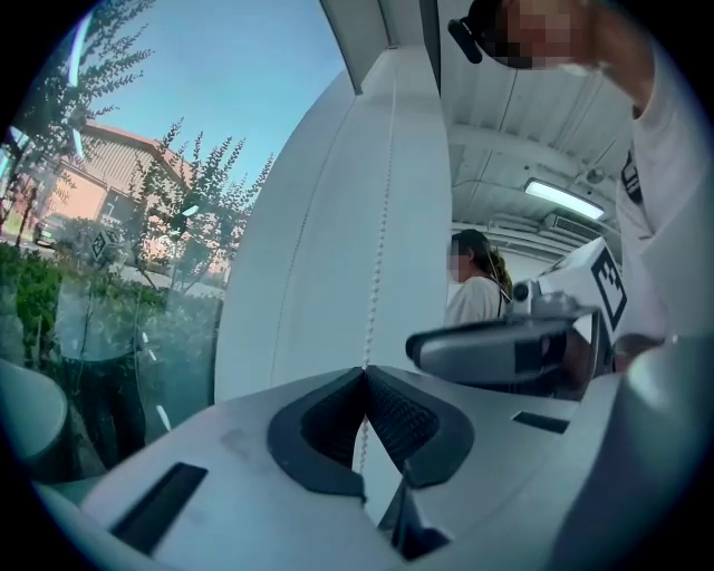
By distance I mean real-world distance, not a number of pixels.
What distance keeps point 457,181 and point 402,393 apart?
8.990 feet

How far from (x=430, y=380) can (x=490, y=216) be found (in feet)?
10.953

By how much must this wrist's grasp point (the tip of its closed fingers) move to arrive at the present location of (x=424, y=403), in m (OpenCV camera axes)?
(0.019, -0.004, -0.051)

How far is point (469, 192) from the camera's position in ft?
6.728

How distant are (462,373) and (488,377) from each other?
15mm

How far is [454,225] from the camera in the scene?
102.74 inches

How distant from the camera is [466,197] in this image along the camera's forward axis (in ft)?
7.111

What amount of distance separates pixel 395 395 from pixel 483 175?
2.717 m

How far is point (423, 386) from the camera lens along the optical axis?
0.237 ft

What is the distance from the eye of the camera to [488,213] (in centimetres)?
227.6

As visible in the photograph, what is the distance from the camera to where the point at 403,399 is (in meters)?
0.066

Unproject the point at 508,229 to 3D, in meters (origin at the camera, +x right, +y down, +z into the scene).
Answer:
(2.369, -0.875, 2.116)

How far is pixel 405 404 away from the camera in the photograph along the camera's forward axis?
0.065 metres

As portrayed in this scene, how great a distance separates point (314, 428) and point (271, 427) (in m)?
0.019

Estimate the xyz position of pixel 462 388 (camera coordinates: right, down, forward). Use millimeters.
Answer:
(49, 50, 65)

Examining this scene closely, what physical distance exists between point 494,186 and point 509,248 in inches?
45.17

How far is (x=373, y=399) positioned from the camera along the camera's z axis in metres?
0.090

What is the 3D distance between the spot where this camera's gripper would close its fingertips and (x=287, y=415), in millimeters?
69

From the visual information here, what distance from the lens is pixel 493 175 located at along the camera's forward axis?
162.2 cm

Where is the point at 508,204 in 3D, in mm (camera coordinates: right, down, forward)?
(2261, -1212, 1940)
